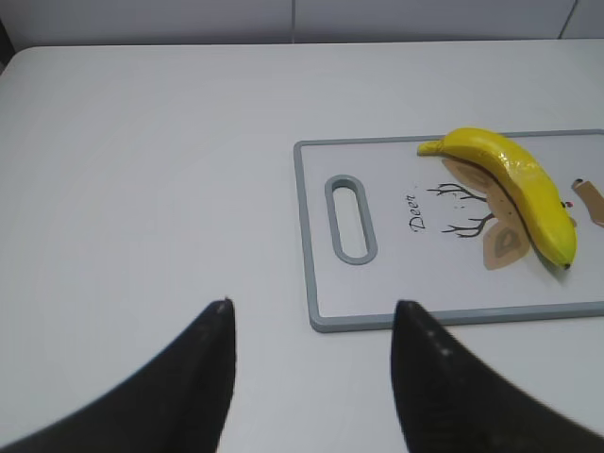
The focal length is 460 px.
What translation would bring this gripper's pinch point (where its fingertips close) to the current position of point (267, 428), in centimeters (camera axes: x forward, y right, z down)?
(21.1, -2.8, 12.1)

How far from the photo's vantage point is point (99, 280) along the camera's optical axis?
41.2cm

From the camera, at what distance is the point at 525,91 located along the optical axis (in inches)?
23.46

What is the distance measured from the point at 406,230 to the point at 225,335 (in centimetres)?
35.8

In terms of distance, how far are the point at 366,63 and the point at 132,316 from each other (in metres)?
0.450

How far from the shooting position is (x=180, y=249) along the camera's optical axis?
1.424 ft

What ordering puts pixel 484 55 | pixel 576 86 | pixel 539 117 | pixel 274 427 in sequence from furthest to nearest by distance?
1. pixel 484 55
2. pixel 576 86
3. pixel 539 117
4. pixel 274 427

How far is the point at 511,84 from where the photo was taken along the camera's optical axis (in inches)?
23.85

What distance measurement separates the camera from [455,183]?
1.586ft

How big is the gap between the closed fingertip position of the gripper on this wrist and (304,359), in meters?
0.257

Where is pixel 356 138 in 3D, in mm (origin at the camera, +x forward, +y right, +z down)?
(537, 60, -87)

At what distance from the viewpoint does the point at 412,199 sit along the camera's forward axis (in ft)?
1.538

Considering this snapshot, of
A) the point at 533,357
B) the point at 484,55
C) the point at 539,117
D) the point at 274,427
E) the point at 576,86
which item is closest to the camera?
the point at 274,427

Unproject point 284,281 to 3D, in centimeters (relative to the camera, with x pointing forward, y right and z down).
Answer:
(41.1, -1.8, 6.1)

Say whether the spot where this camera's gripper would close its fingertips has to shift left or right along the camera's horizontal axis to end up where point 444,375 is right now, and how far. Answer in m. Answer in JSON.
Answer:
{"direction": "right", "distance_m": 0.023}

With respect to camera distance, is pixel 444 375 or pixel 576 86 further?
pixel 576 86

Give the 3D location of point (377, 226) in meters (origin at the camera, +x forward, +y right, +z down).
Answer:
(0.447, 0.071, 0.012)

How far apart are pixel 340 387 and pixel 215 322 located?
27.4cm

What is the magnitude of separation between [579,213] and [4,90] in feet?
2.275

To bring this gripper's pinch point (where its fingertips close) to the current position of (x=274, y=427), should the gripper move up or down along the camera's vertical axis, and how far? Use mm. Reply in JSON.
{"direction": "down", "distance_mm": 120}

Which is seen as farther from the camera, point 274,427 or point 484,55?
point 484,55

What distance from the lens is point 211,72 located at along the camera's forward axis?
0.631m

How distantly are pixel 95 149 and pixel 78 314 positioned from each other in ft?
0.699

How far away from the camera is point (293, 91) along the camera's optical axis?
0.601m

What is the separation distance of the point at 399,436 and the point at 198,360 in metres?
0.287

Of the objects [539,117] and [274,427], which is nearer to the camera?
[274,427]

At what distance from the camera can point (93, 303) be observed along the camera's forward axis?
15.62 inches
